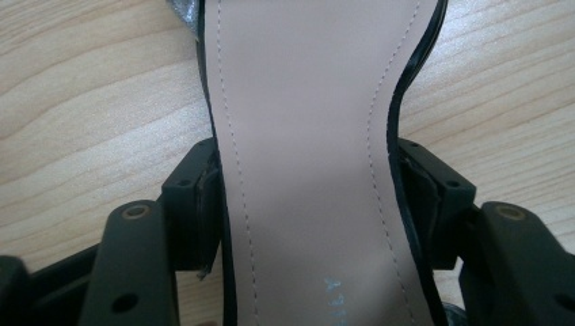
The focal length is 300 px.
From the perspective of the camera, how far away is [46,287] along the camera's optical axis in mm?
61

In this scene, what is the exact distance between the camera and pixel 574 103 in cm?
11.2

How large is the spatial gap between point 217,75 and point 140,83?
0.144ft

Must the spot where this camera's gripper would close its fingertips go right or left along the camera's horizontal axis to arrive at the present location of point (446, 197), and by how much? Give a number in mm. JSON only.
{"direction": "right", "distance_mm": 30}

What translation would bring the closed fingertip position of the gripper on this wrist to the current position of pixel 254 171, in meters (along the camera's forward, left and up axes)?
(-0.037, 0.018, 0.000)

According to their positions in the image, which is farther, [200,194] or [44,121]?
[44,121]

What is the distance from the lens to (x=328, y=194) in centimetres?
7.0

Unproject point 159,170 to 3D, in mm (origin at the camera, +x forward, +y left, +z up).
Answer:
(108, 47, -3)

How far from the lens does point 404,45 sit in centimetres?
8.3

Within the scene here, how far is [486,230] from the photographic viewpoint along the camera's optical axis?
0.065m

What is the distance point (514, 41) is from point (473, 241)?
0.290 ft

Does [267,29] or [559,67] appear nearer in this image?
[267,29]

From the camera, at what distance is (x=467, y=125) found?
0.111 m

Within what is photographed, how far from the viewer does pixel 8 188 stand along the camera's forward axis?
107mm

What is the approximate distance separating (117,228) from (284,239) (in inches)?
1.50

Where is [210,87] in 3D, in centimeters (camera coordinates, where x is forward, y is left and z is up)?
(8.1, 2.1, 2.1)

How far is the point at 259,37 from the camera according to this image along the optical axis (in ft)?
0.274

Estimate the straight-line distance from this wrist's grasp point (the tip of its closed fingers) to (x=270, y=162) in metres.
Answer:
0.040

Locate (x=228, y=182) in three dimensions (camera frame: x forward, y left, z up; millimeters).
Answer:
(76, 15, -5)

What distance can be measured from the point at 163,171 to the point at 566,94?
15.5 centimetres

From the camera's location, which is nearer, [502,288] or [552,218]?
[502,288]

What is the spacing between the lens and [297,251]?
68 mm

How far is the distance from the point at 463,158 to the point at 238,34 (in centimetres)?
9.2

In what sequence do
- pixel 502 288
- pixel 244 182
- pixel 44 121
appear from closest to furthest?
pixel 502 288, pixel 244 182, pixel 44 121

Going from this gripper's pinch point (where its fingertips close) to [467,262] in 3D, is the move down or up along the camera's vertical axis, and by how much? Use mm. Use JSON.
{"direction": "down", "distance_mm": 22}

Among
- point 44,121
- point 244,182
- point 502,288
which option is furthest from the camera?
point 44,121
